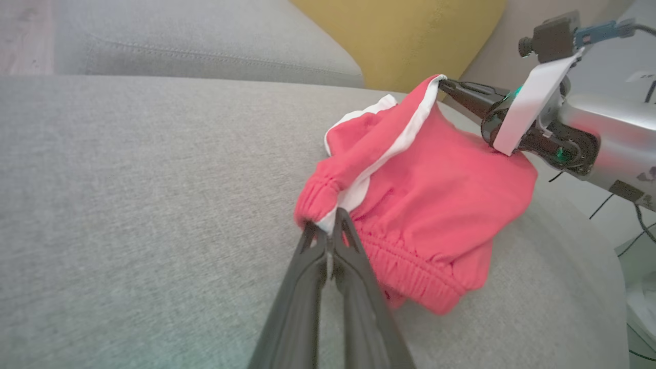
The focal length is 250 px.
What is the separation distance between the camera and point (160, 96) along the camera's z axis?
0.195 meters

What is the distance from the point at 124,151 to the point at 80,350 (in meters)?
0.105

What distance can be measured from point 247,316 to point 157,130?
0.136 m

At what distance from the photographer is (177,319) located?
97 millimetres

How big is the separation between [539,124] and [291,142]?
218 mm

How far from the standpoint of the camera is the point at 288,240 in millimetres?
139

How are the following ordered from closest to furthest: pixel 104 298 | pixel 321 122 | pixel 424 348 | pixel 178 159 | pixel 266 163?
pixel 104 298 < pixel 424 348 < pixel 178 159 < pixel 266 163 < pixel 321 122

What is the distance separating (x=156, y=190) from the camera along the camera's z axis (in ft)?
0.428

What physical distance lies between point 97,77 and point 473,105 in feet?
1.158

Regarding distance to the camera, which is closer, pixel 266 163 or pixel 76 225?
pixel 76 225

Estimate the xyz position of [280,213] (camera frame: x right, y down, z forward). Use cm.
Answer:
(-2.9, 1.1, 14.9)

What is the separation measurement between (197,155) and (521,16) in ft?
2.991

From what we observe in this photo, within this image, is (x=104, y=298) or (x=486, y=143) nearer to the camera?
(x=104, y=298)

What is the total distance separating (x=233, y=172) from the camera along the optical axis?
0.159 m

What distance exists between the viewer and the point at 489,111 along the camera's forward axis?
0.260 meters

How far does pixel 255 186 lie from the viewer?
15.7 centimetres

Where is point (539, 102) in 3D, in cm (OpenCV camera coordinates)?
(17.6, -7.7, 20.1)

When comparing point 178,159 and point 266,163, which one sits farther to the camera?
point 266,163

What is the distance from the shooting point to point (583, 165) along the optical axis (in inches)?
8.05

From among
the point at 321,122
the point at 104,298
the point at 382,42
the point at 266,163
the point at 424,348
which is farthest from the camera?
the point at 382,42

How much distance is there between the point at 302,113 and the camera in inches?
9.88

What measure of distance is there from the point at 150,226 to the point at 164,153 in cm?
5.5

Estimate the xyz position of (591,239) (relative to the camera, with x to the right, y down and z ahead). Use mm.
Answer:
(373, 62, 336)
